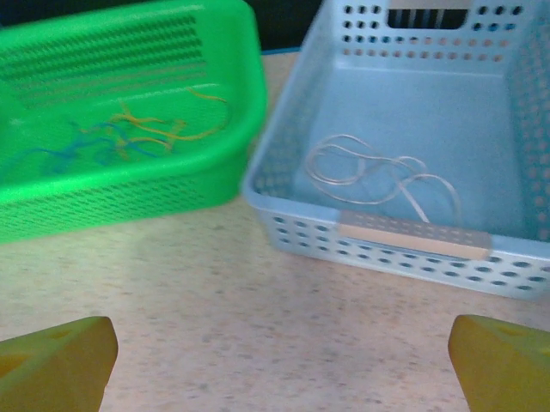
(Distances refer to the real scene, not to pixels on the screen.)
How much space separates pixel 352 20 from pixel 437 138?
0.16 metres

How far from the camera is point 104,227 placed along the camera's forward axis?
317 mm

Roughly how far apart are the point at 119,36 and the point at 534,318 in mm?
474

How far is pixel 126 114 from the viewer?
407mm

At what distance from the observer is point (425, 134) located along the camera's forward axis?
0.33 m

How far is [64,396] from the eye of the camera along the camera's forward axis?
0.243 ft

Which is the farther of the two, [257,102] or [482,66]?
[482,66]

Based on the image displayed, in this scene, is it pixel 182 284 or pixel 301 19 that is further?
pixel 301 19

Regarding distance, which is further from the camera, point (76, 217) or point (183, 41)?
point (183, 41)

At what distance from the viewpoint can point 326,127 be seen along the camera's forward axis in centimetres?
35.5

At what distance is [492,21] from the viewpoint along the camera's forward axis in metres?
0.33

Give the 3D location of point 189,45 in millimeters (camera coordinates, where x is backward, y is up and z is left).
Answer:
(-394, 194, 102)

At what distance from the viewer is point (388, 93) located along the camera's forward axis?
14.70 inches

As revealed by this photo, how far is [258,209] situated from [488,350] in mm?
147

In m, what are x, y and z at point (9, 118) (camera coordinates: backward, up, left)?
(-0.417, 0.114, 0.335)

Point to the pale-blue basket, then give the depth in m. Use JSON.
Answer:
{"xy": [301, 233], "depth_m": 0.239}

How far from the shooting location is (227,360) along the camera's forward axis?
0.23 meters

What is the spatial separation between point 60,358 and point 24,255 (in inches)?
11.87
